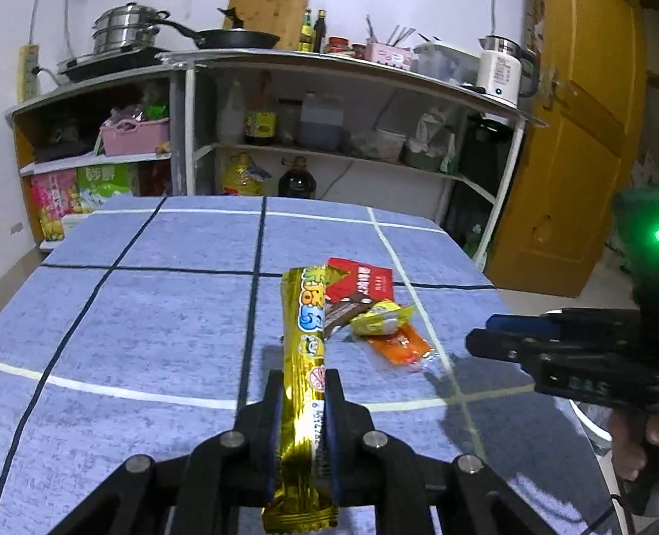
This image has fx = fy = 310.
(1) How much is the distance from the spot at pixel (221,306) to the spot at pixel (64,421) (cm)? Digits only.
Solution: 16.6
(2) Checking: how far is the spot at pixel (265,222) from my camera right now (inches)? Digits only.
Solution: 16.3
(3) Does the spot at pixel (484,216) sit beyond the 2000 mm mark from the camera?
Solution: No
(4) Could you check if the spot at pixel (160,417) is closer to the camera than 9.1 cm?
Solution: No
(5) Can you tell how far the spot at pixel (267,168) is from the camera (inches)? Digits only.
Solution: 46.2
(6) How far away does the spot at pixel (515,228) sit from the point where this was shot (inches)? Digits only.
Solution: 42.2
